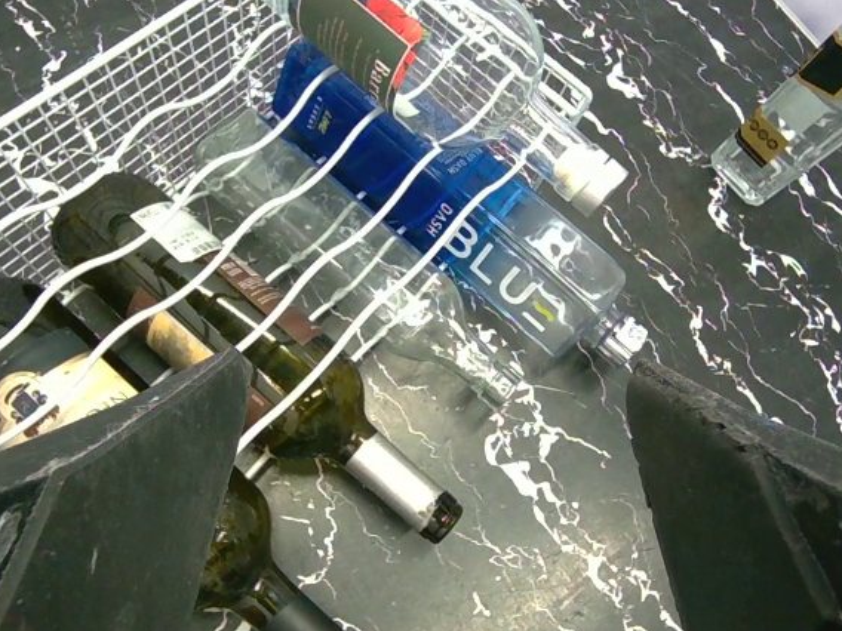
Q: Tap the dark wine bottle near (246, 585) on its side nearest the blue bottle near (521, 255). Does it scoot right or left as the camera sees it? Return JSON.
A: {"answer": "left"}
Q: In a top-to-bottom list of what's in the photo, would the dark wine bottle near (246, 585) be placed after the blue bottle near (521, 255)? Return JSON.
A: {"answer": "yes"}
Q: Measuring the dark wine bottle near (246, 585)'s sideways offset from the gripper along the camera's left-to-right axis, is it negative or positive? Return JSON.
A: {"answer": "negative"}
